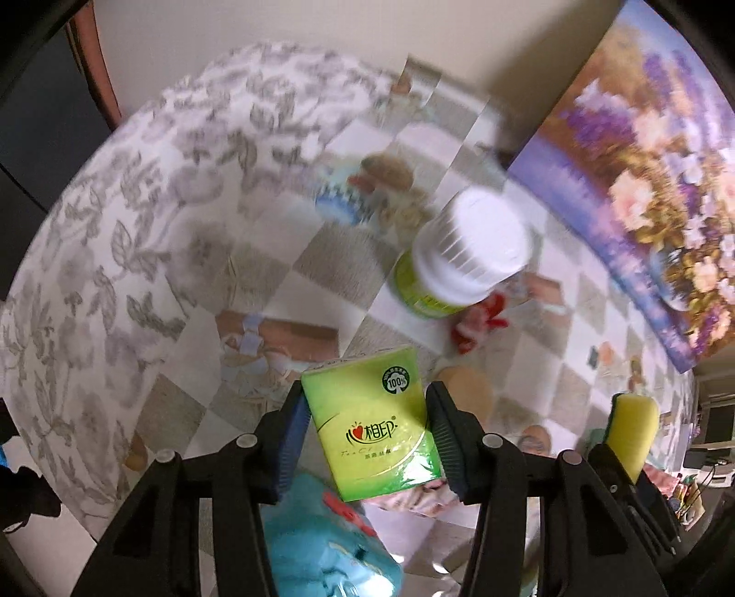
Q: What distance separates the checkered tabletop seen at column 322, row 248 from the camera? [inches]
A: Somewhere near 8.4in.
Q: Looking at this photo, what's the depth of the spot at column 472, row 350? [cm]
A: About 21.6cm.
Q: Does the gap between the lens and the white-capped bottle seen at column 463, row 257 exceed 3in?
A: Yes
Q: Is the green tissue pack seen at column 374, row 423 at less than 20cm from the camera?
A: Yes
